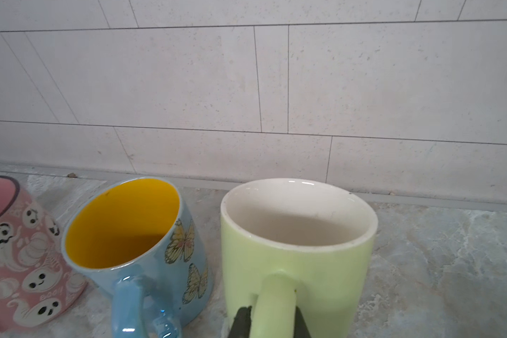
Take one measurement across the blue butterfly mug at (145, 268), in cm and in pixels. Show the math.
Physical size ≈ 13.2 cm
Edges: (102, 190), (181, 332)
Size in pixels = √((181 - 102)² + (332 - 190)²) = 162 px
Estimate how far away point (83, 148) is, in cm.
41.3
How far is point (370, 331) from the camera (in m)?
0.221
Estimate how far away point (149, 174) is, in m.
0.423
